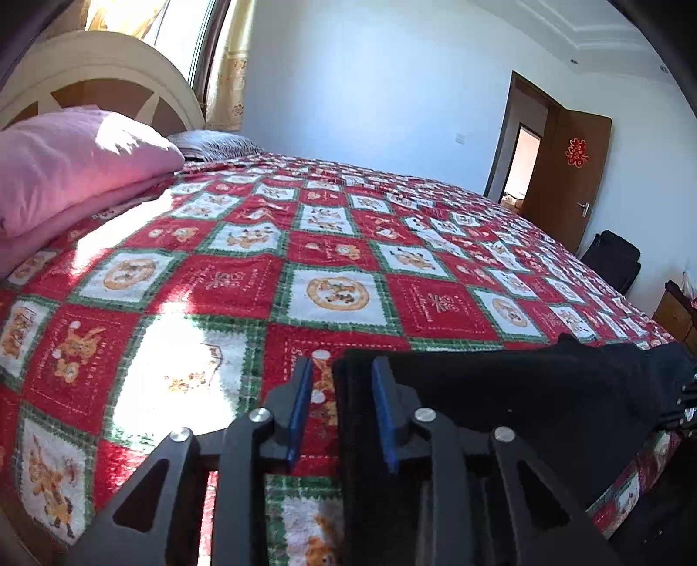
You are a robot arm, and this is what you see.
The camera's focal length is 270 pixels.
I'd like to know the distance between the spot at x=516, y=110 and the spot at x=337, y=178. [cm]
Roughly 458.7 cm.
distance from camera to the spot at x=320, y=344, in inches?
I'd estimate 6.6 in.
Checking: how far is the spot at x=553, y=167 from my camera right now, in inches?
Its depth is about 79.4 in.
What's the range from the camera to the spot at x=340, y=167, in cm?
It's 110.0 cm away.
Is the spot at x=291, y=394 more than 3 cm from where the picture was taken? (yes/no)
Yes.
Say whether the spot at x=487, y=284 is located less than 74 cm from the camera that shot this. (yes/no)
Yes.
